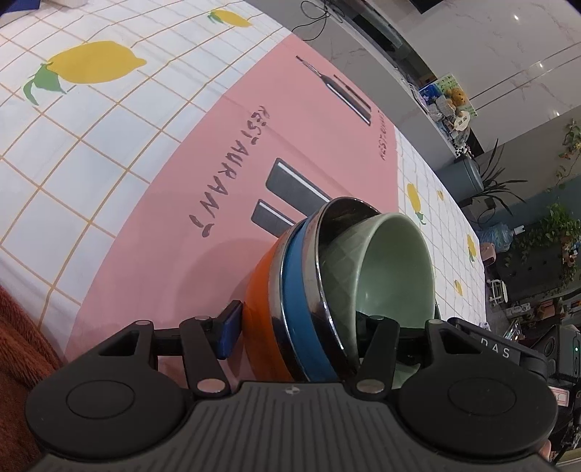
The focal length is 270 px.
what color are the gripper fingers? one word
Black

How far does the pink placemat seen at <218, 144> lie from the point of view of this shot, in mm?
196

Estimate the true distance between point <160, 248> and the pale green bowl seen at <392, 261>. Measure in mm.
154

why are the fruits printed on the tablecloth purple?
They're yellow, not purple.

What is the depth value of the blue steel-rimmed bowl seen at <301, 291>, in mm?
110

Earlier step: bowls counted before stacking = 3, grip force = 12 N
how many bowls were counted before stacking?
3 bowls were counted before stacking.

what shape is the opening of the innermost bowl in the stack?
Its opening is round.

